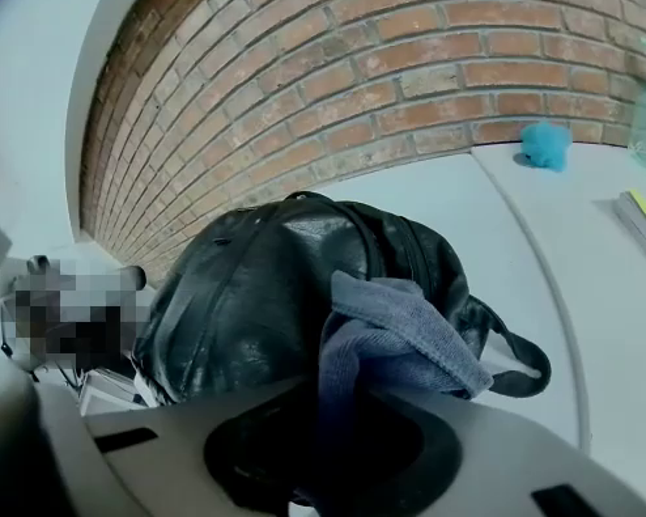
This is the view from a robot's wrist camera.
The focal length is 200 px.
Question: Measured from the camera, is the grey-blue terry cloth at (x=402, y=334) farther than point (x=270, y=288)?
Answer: no

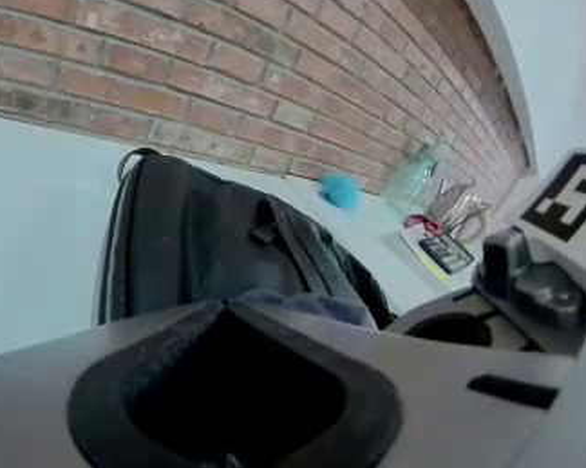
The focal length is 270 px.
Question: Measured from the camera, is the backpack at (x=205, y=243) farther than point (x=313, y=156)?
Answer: no

